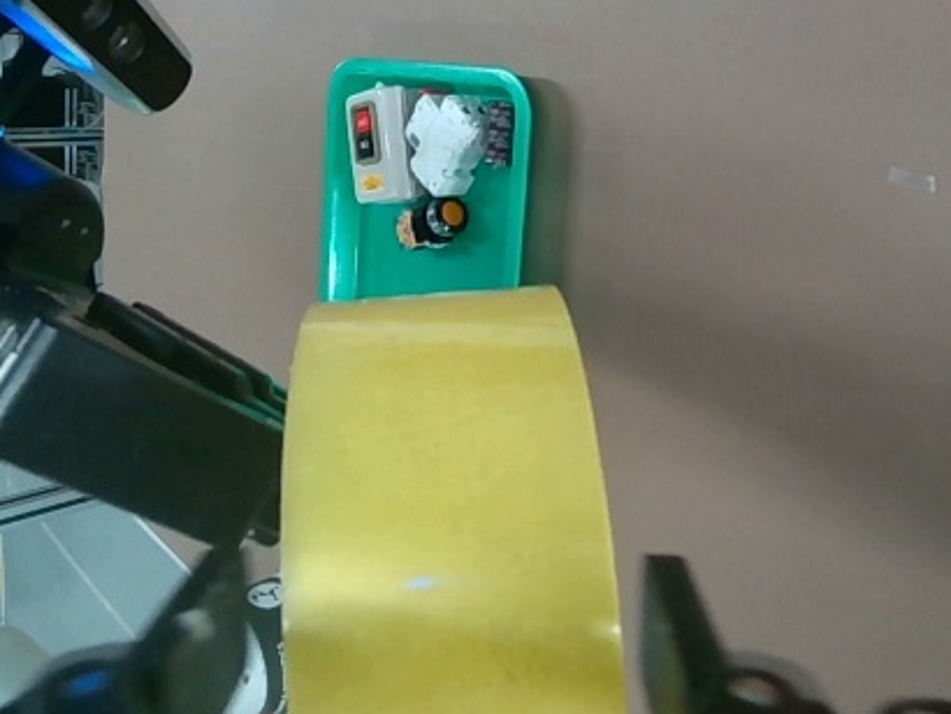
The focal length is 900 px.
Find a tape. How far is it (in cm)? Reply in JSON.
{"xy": [453, 620], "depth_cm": 12.7}
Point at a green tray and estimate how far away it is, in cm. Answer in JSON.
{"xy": [367, 263], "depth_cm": 88.4}
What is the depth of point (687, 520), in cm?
66.6
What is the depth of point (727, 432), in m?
0.635
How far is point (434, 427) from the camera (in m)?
0.139
